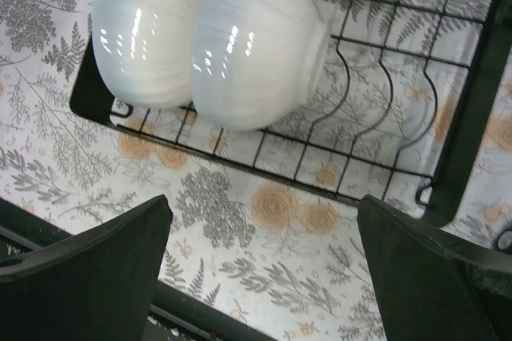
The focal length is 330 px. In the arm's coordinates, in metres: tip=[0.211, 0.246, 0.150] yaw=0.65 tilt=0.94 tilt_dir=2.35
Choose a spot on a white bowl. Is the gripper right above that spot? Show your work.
White bowl: pixel (260, 42)
Spot straight below the gripper: (292, 191)
Error right in the image ≈ -0.005 m
Error up in the image ≈ 0.084 m
Image right, in the arm's axes = (cos(yaw), sin(yaw)) = (cos(0.65), sin(0.65)) = (0.796, 0.605)
Image up, in the arm's axes = (-sin(yaw), cos(yaw)) = (-0.605, 0.796)
Move = error right × image right + error up × image up = -0.005 × (0.796, 0.605) + 0.084 × (-0.605, 0.796) = (-0.055, 0.064) m
Target = tip + move = (0.211, 0.246) + (-0.055, 0.064) = (0.156, 0.310) m
Length of the move = √((-0.055)² + 0.064²) = 0.084 m
Lined up (within 0.02 m)? 0.084 ≥ 0.02, so no
